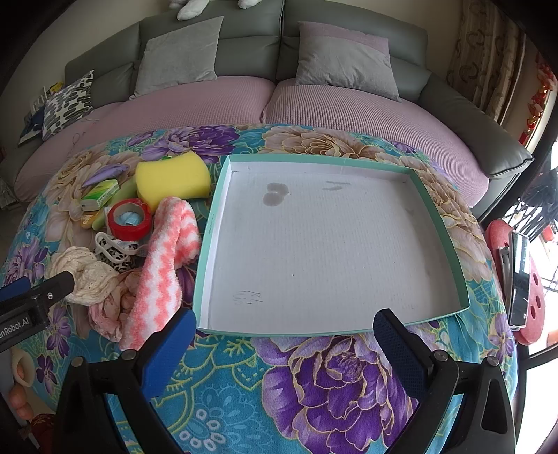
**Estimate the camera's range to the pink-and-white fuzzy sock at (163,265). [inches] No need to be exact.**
6 in

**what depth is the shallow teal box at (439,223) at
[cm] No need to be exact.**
24 cm

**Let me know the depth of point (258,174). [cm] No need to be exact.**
30 cm

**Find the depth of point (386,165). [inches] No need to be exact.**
11 in

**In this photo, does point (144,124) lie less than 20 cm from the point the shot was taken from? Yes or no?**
no

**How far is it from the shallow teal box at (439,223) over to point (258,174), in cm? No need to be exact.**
27 cm

